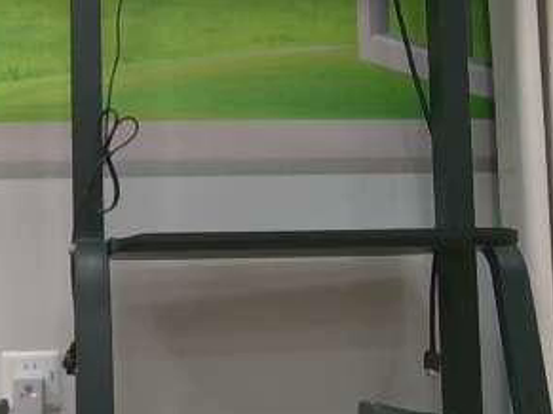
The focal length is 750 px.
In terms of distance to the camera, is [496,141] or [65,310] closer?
[65,310]

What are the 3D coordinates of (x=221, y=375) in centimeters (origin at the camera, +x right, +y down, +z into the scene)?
(-8.4, 25.5, 111.2)

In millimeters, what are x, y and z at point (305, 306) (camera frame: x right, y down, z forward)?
(40, 154, 1155)

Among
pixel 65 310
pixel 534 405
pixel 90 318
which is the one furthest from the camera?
pixel 65 310

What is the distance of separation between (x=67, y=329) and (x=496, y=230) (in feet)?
1.947

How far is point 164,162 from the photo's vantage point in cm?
111.9

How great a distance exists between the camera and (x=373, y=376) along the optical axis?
1172 mm

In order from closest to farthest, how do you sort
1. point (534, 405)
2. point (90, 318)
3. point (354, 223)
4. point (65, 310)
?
point (90, 318) < point (534, 405) < point (65, 310) < point (354, 223)

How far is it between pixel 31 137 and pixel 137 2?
0.264 meters

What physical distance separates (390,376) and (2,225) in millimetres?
636

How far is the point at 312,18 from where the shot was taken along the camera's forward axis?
47.12 inches

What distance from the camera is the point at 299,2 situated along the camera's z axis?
1194mm

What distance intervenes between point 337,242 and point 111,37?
0.508 metres

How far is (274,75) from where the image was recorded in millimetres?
1173

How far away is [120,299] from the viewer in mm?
1084

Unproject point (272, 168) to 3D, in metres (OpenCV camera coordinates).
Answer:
(-0.009, -0.058, 1.159)

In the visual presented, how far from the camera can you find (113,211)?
1.094m

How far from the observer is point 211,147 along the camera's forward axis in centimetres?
113.8

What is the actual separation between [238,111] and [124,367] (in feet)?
1.398

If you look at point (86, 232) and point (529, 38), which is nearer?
point (86, 232)

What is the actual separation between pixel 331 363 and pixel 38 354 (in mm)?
445

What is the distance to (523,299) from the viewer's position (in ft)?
3.168

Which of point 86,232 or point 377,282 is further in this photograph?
point 377,282
